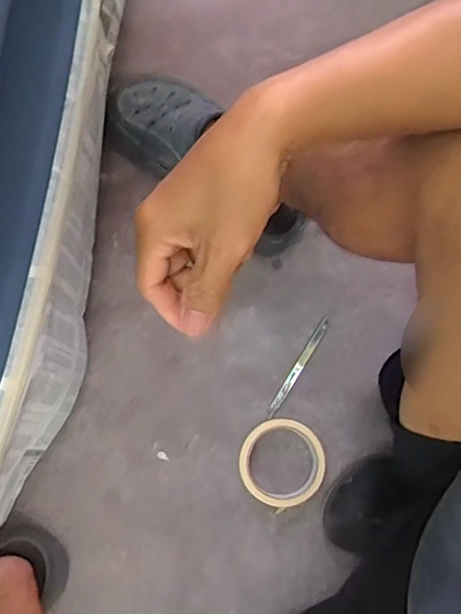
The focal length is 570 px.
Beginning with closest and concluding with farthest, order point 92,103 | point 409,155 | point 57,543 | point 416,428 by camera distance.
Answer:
point 409,155 < point 416,428 < point 92,103 < point 57,543

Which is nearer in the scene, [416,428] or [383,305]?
[416,428]

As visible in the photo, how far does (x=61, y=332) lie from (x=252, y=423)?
0.252m

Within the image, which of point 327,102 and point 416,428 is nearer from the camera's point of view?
point 327,102

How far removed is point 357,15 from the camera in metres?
0.789

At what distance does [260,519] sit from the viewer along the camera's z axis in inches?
25.41

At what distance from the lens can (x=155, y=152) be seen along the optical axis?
26.47 inches

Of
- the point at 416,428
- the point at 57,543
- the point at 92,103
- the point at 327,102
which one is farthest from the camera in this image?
the point at 57,543

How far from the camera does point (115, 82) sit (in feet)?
2.399

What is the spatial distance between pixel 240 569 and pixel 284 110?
516mm

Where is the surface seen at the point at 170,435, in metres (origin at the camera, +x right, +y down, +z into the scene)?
(-0.070, 0.151, 0.658)

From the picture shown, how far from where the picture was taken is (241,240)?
0.325m

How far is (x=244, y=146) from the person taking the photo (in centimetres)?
31.0

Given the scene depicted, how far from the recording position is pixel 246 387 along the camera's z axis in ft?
2.233

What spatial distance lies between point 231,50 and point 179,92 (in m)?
0.127

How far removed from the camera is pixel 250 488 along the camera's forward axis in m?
0.637

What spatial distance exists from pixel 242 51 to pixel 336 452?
21.00 inches

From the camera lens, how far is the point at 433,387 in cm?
44.2

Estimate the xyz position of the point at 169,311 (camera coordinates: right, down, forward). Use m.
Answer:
(-0.040, 0.003, 0.367)

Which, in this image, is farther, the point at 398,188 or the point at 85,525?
the point at 85,525

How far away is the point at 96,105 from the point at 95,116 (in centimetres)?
1.0

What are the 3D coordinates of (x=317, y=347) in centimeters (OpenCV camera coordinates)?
(10.6, 5.0, 69.6)

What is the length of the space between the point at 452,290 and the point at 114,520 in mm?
459
